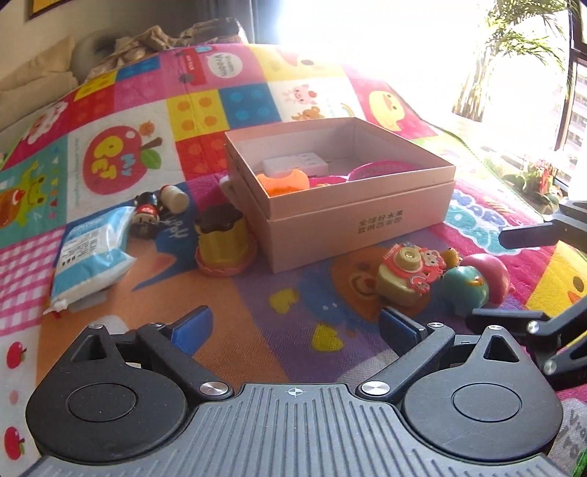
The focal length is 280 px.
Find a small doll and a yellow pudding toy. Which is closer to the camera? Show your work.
Small doll: at (147, 217), depth ≈ 25.9 cm
Yellow pudding toy: at (222, 242), depth ≈ 21.1 cm
Depths: 21.1 < 25.9
Closer: yellow pudding toy
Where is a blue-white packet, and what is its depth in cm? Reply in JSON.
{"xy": [90, 257], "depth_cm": 18.0}
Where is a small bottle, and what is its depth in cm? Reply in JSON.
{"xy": [175, 197], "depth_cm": 28.9}
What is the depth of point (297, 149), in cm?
37.2
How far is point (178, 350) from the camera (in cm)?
7.7
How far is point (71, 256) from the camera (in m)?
0.18
